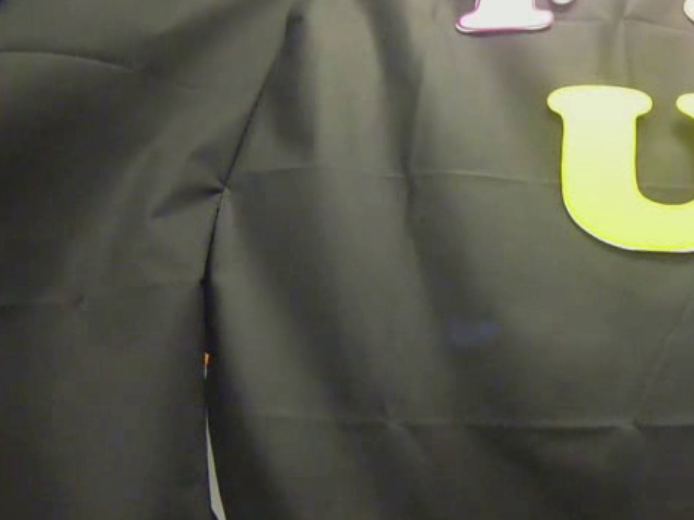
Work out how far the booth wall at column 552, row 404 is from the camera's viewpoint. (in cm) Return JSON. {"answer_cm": 57}
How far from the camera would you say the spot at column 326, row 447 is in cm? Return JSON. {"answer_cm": 63}
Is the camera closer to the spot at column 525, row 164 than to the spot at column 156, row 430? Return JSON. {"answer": false}
